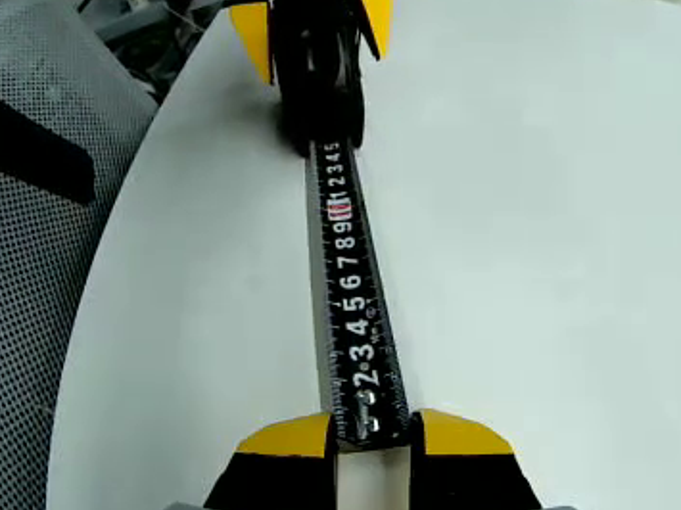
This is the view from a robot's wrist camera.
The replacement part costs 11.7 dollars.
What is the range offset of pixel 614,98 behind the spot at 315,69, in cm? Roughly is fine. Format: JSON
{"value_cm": 3}
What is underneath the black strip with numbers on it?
A smooth white surface
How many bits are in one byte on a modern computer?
Eight
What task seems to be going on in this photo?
A tape measure seems to be getting pulled out.
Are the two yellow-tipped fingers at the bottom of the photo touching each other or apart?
Apart
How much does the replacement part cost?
The replacement part costs 11.7 dollars.
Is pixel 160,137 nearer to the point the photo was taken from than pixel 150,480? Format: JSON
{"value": false}
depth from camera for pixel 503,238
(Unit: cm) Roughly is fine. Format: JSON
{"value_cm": 17}
